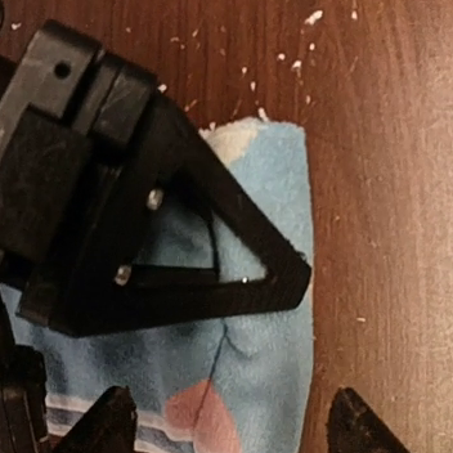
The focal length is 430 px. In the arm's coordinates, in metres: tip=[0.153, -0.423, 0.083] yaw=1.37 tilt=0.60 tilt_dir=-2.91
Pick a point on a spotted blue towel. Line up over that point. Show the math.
Spotted blue towel: at (220, 386)
Spot straight below the gripper: (268, 358)
Gap right in the image ≈ -0.017 m
Gap up in the image ≈ -0.012 m
Image right, in the arm's axes = (cos(yaw), sin(yaw)) = (cos(1.37), sin(1.37)) = (0.199, 0.980)
Image up, in the arm's axes = (-sin(yaw), cos(yaw)) = (-0.980, 0.199)
Move = gap right × image right + gap up × image up = -0.017 × (0.199, 0.980) + (-0.012) × (-0.980, 0.199) = (0.008, -0.019) m
Target = tip + move = (0.153, -0.423) + (0.008, -0.019) = (0.161, -0.442) m
Distance to move = √(0.008² + (-0.019)²) = 0.021 m
Lined up before the move (within 0.02 m)? 0.021 ≥ 0.02, so no
